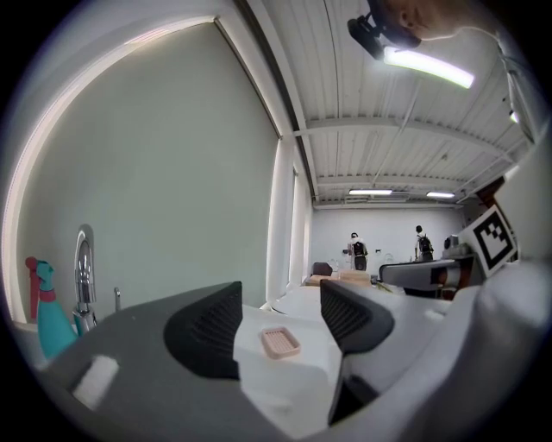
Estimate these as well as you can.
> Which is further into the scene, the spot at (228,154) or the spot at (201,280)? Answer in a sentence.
Given the spot at (228,154) and the spot at (201,280), the farther one from the lens is the spot at (228,154).
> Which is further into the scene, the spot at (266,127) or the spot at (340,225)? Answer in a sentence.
Given the spot at (266,127) and the spot at (340,225), the farther one from the lens is the spot at (340,225).
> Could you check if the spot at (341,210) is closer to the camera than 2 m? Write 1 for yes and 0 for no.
0
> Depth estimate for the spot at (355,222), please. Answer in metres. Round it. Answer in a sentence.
The photo places the spot at (355,222) at a depth of 3.8 m.
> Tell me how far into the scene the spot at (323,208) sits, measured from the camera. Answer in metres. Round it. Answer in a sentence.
The spot at (323,208) has a depth from the camera of 4.0 m.
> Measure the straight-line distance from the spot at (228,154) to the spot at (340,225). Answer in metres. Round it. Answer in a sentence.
Measured point to point, the spot at (228,154) and the spot at (340,225) are 3.9 m apart.
